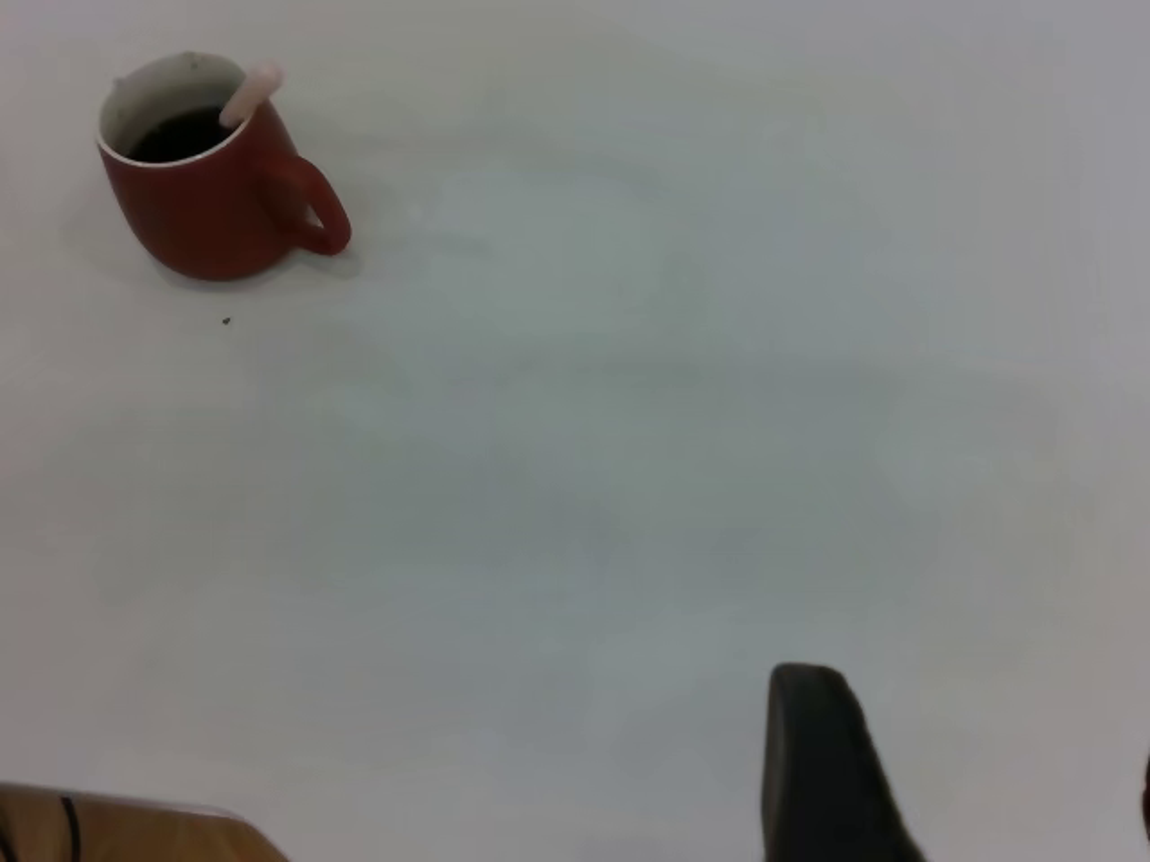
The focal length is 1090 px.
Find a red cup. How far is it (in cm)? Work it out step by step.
Location: (218, 214)
Edges: (126, 217), (288, 136)
Apparent size = √((288 − 126)² + (217 − 136)²) = 181 px
Real size ≈ 8.0 cm
Depth = focal length × real size / apparent size = 1090 × 8.0 / 181 = 48.2 cm
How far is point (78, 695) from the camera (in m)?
0.43
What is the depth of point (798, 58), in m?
0.59
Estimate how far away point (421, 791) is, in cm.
40.9
